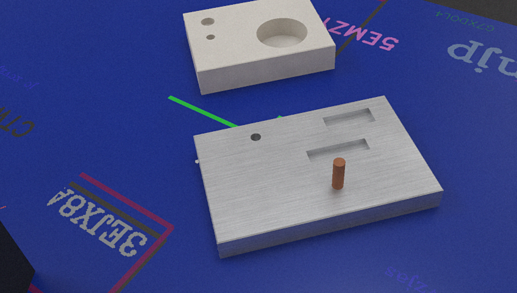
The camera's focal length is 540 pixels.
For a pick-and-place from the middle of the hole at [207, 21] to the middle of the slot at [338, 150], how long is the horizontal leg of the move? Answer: roughly 131 millimetres
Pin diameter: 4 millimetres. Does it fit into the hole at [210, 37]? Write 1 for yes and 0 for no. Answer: 1
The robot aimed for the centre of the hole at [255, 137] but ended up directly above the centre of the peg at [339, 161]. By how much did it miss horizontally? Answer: roughly 51 millimetres
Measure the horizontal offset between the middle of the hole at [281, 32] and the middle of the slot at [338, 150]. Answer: roughly 98 millimetres
